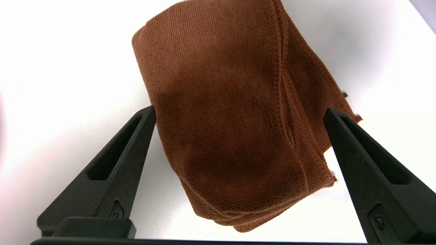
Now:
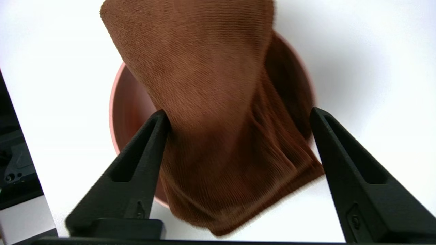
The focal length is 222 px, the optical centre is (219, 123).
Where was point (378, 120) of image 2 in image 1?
[124, 75]
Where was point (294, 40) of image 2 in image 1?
out of view
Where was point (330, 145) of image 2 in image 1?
on the gripper
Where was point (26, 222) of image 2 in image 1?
out of view
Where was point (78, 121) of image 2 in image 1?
out of view
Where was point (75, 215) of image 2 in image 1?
on the gripper
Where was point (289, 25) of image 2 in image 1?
out of view
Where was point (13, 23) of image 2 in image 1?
out of view
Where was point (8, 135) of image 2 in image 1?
out of view
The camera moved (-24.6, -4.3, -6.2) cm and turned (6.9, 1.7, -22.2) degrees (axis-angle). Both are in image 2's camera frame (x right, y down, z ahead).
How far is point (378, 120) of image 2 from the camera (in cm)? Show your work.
Same point in image 1: (124, 75)
Lens distortion: small
Corrected for the turn = (124, 75) rotated by (-6.9, -1.7, 22.2) degrees = (139, 69)
Shift in x = 139 - 378 = -239 px
Pixels from centre = 139 - 219 = -80 px
Depth = (focal length * move right - pixels from centre * move ahead) / shift = (222 * (-24.6) - (-80) * (-6.2)) / (-239) = (-5461.2 - 496) / (-239) = -5957.2 / (-239) = 24.9 cm
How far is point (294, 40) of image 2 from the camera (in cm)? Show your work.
Same point in image 1: out of view, so can't triangulate
Depth: about 24.5 cm
